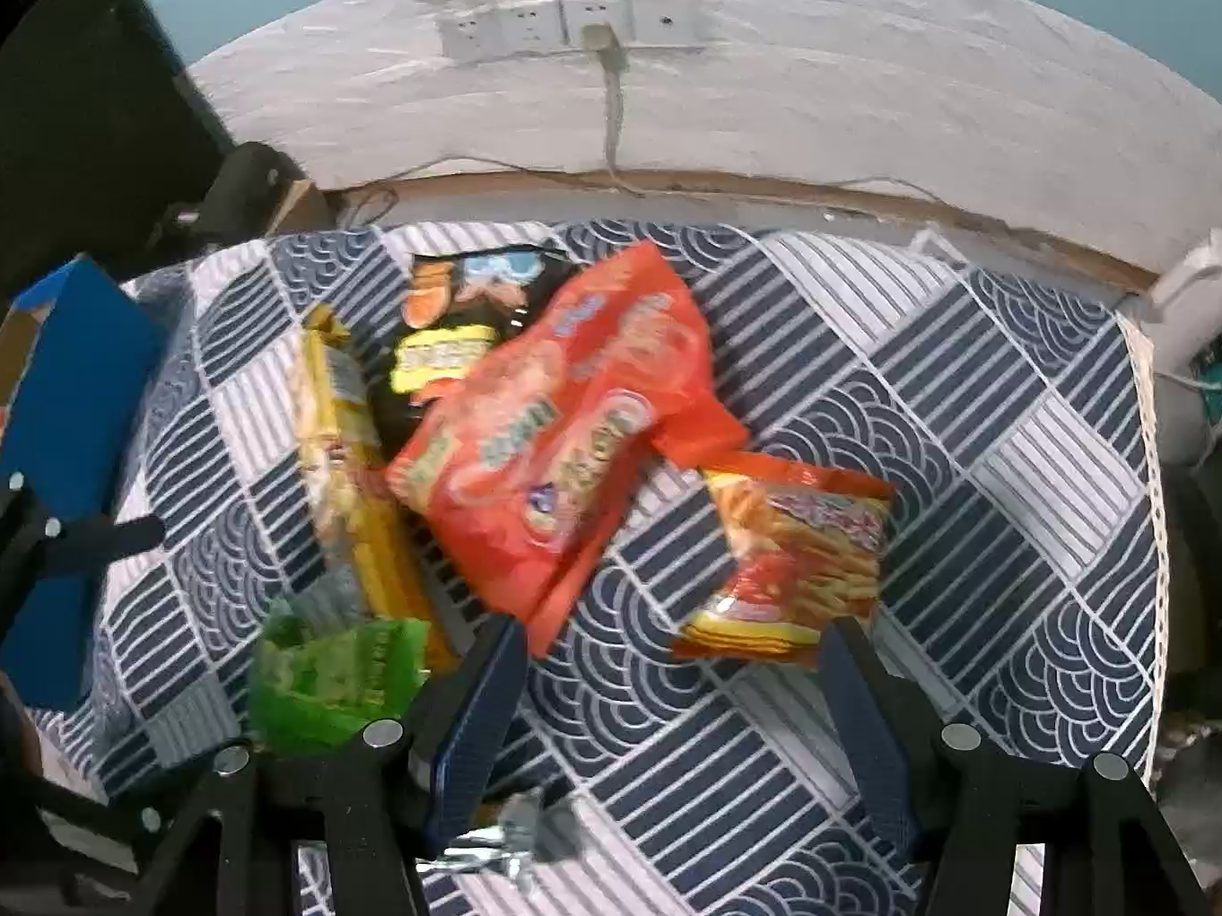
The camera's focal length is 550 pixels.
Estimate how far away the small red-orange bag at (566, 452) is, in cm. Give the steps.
Real span ≈ 14.3 cm
Edge pixels: (454, 563), (703, 319)
Span in pixels = √((703 - 454)² + (563 - 319)²) = 349 px
Depth = focal length × real span / span in pixels = 550 × 14.3 / 349 = 22.5 cm
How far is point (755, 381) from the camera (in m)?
0.252
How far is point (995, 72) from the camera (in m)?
0.455
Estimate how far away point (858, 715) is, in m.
0.090
